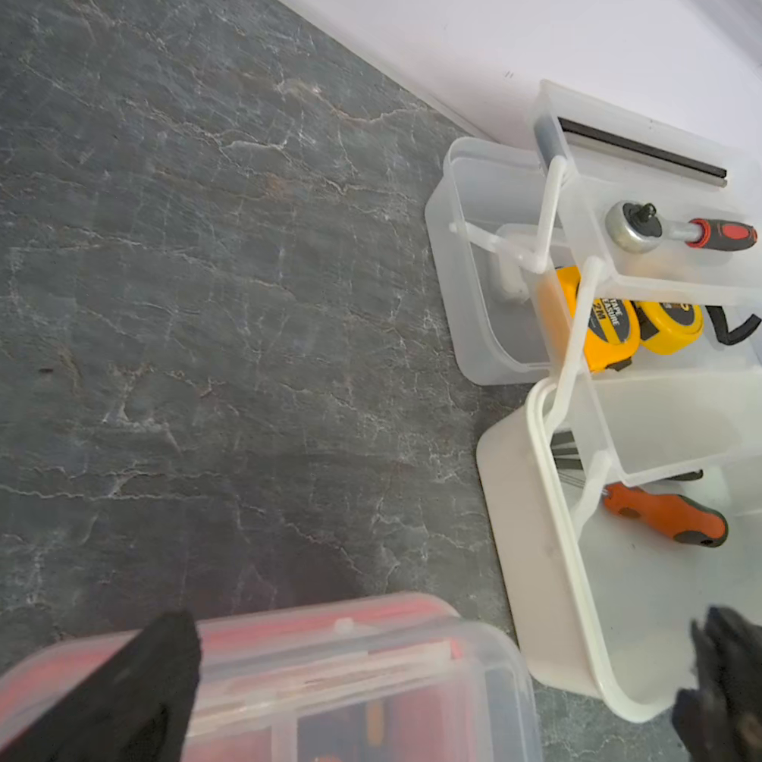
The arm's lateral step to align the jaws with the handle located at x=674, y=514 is 172 mm to the right.
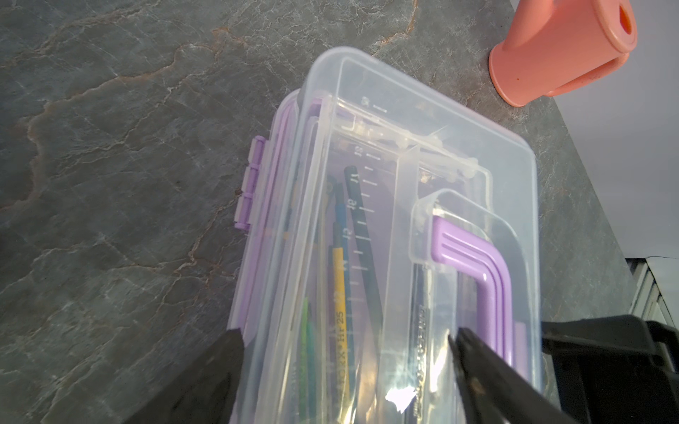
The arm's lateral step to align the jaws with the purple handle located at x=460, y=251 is 51 mm to the right.
